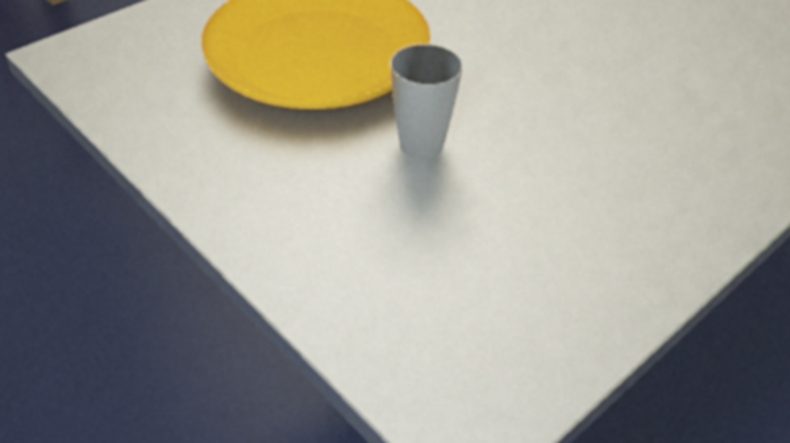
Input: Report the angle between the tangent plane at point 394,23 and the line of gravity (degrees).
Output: 69
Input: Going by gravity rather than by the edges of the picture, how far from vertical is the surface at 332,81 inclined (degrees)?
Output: 90
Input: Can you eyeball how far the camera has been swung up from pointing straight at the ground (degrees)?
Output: 45
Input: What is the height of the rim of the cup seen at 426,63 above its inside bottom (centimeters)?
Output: 10.2
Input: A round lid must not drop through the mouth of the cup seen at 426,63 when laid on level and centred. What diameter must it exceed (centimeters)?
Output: 7.0
